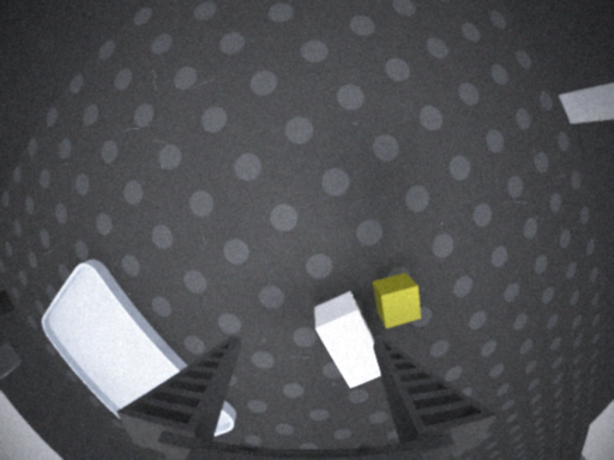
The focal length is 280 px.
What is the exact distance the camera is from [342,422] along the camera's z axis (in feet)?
0.741

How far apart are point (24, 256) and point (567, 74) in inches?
87.79

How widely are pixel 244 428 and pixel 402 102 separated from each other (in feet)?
1.060

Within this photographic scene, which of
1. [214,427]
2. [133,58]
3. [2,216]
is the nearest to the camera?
[214,427]

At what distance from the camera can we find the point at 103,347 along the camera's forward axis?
0.686 feet

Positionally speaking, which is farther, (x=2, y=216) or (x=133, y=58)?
(x=2, y=216)

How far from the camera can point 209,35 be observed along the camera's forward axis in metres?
0.162

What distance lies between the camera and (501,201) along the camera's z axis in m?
0.185

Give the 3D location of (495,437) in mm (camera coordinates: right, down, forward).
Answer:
(261, 288, 246)

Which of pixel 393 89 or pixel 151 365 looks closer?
pixel 393 89

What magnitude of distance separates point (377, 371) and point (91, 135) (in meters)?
0.291

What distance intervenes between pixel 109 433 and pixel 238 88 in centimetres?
270.4

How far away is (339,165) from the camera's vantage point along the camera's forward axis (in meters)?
0.181

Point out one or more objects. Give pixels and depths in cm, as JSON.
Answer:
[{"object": "tray", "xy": [112, 340], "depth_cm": 20.7}, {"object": "block", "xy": [347, 338], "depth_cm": 17.2}]

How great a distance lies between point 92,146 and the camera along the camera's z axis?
17.6cm

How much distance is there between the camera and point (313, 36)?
0.163 meters

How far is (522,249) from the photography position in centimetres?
19.3

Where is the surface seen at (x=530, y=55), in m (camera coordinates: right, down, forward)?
(0.203, -0.158, 0.159)
